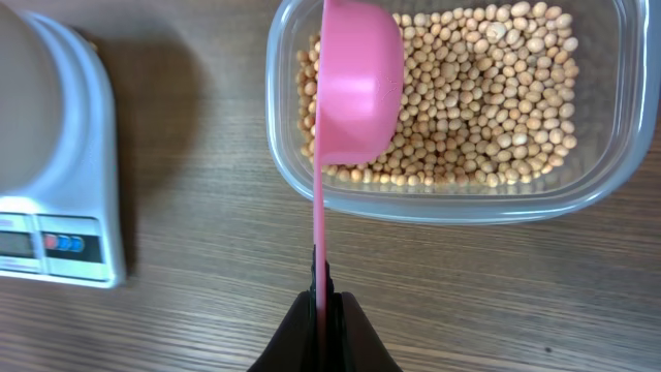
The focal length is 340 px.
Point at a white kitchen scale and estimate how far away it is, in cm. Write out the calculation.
Location: (60, 239)
Edge pixels: (62, 26), (62, 282)
Apparent span = 282 - 26 = 256 px
Physical span: about 20.9 cm
Distance from the camera = focal length * physical span / apparent span = 340 * 20.9 / 256 = 27.8 cm
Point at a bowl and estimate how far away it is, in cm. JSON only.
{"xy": [616, 25], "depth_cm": 13.5}
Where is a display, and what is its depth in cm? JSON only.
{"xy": [14, 241], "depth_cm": 28.9}
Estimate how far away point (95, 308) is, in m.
0.295
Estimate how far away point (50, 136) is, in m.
0.229
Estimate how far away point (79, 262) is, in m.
0.275
